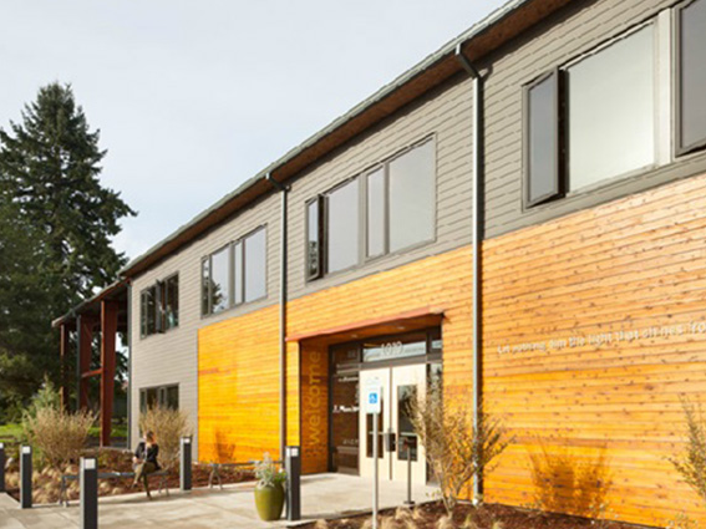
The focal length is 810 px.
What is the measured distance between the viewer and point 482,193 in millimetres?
11924

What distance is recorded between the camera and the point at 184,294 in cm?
2463

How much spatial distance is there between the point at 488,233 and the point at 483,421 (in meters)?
2.70

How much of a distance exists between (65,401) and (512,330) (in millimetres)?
36334

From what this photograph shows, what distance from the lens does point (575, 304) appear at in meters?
10.1

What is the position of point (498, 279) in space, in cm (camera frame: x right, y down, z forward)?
(206, 21, 1141)

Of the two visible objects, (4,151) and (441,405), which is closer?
(441,405)

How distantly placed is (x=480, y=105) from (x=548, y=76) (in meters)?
1.47

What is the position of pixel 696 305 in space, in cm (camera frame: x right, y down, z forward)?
(363, 43, 851)

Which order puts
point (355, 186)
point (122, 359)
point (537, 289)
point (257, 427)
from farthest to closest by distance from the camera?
1. point (122, 359)
2. point (257, 427)
3. point (355, 186)
4. point (537, 289)

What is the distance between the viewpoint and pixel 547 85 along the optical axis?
10922mm

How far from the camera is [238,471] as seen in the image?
18305 millimetres

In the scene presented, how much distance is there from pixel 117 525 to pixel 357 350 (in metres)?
6.43

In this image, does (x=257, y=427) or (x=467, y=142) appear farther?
(x=257, y=427)

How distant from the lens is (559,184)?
10515mm

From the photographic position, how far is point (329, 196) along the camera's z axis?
1681 centimetres

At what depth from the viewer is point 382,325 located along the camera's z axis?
14.2 metres

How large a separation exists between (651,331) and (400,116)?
268 inches

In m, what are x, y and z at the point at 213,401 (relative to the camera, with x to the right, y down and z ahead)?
(-3.72, 3.65, 21.53)

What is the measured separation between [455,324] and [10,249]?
32370 millimetres

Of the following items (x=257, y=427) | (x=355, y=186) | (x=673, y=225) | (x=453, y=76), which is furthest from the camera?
(x=257, y=427)

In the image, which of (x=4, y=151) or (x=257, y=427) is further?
(x=4, y=151)

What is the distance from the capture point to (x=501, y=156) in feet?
38.0
